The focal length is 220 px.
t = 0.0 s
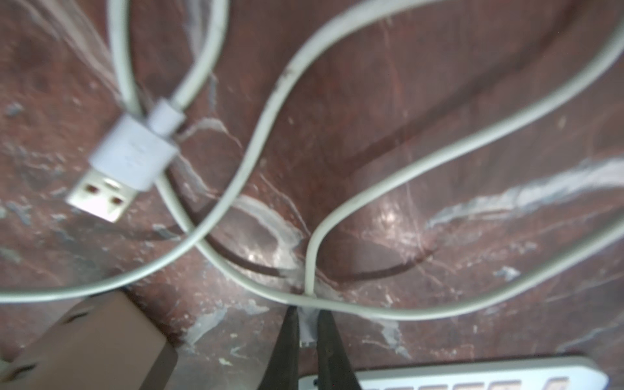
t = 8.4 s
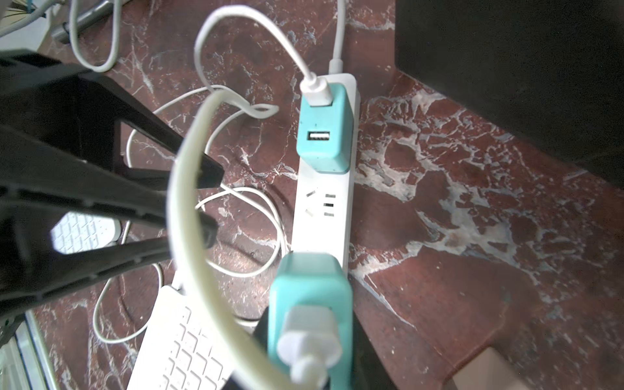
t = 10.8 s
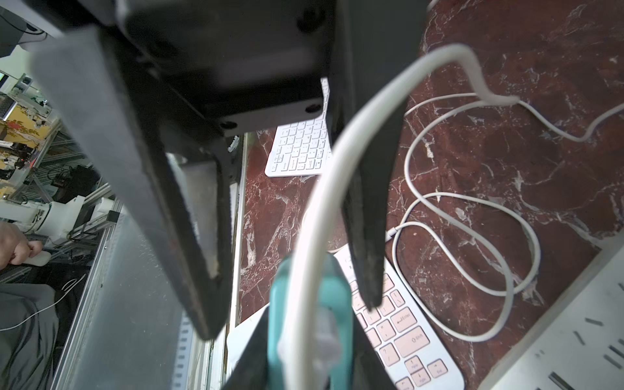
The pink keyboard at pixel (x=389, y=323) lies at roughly 219 mm from the camera.
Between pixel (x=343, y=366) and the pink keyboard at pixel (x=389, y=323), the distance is 186 mm.
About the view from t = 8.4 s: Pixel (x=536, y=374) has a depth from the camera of 134 mm.
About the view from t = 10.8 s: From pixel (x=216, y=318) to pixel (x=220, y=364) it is 322 mm.
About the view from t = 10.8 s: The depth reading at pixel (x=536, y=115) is 219 mm.
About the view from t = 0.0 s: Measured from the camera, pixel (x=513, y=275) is 86 mm away.
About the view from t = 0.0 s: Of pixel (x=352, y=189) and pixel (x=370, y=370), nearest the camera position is pixel (x=352, y=189).
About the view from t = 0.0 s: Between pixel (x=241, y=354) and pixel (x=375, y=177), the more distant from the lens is pixel (x=241, y=354).
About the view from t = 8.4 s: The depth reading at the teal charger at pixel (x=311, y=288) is 66 mm.
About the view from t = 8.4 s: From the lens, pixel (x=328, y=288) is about 65 mm away.
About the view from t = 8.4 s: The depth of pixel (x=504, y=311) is 142 mm.
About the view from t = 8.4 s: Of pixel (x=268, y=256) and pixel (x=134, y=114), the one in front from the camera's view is pixel (x=134, y=114).
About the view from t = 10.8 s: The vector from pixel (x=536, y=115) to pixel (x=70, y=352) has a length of 953 mm.
